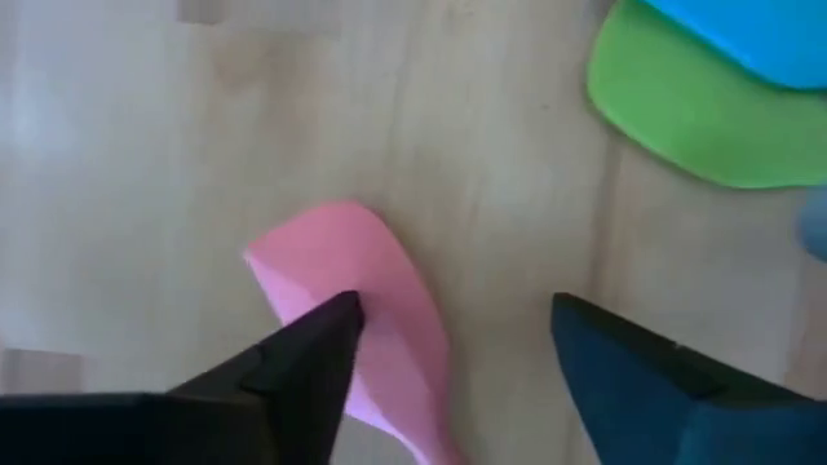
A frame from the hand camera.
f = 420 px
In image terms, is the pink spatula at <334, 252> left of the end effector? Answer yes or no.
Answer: Yes.
